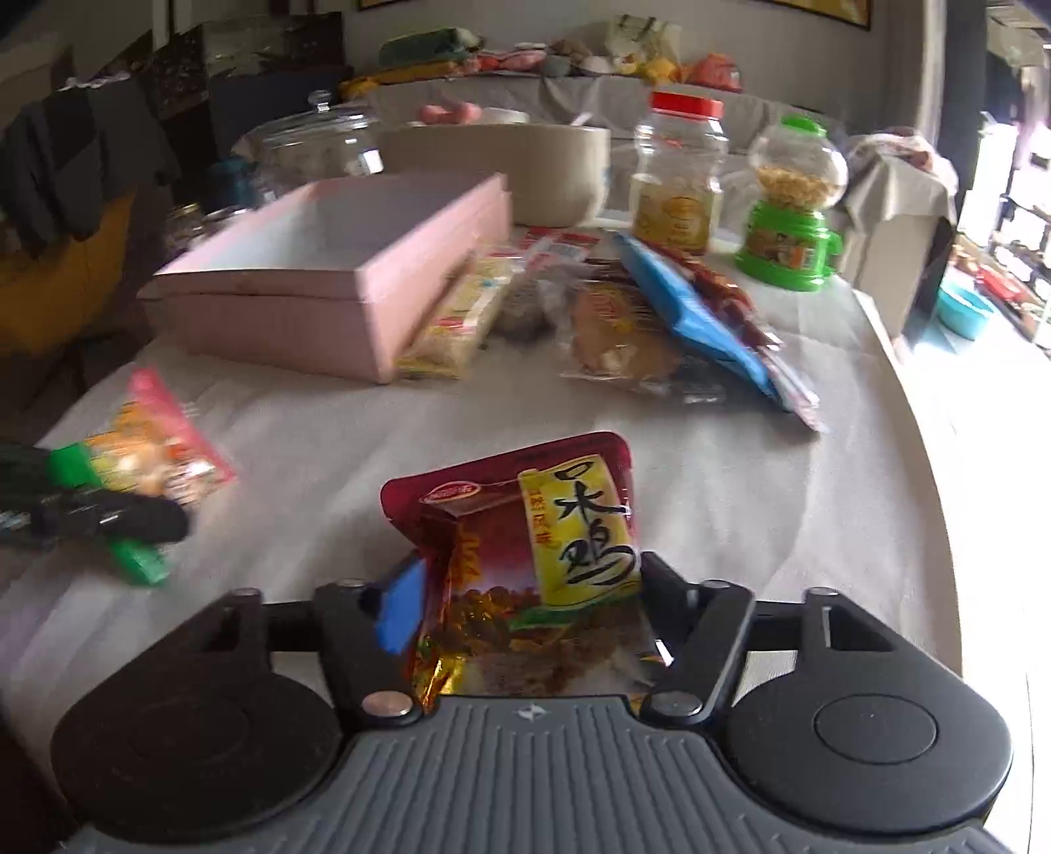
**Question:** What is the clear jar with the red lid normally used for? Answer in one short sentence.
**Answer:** It is used for storing food or other small items.

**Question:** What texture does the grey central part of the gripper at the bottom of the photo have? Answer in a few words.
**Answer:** Parallel raised ridges

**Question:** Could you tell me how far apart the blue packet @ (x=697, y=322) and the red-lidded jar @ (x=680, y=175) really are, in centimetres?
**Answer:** Estimated: 23.5 centimeters.

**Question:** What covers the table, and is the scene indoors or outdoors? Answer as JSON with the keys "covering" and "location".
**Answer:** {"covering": "pale cloth", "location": "indoors"}

